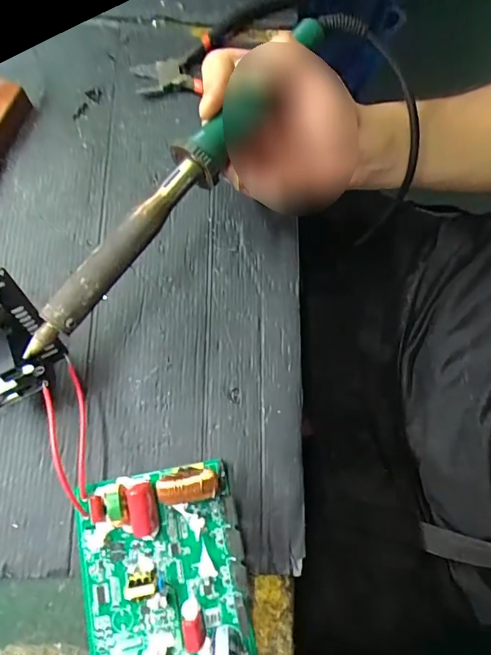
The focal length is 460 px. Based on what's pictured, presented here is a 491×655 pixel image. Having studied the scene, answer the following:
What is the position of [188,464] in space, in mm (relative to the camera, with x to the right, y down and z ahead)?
(-37, 88, 294)

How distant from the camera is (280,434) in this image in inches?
12.10

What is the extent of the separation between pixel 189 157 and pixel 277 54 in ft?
0.273

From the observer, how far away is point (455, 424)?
36.8 cm

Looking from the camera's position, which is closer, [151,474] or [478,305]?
[151,474]

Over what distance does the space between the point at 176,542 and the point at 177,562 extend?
0.037 ft

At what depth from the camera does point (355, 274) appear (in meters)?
0.472

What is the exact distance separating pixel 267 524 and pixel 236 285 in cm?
16.4

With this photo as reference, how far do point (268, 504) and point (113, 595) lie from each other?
0.107 metres

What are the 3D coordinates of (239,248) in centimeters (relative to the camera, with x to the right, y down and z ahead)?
(-0.5, -5.9, 34.0)

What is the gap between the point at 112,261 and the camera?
25.0cm

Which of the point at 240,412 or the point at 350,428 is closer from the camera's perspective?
the point at 240,412

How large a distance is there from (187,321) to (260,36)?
0.866ft

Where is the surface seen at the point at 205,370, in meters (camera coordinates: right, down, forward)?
(-0.028, 0.030, 0.317)

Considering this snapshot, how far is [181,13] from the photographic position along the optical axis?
39.0cm

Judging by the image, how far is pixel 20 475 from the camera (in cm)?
29.0

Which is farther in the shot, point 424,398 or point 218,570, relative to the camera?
point 424,398

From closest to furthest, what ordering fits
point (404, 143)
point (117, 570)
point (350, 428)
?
point (117, 570), point (404, 143), point (350, 428)

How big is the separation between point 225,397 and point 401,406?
189mm

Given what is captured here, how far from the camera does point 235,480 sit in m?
0.298

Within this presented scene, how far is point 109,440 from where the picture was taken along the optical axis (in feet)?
0.983

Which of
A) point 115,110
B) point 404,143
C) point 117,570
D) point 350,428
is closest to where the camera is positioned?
point 117,570

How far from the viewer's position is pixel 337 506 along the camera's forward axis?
46.8 cm
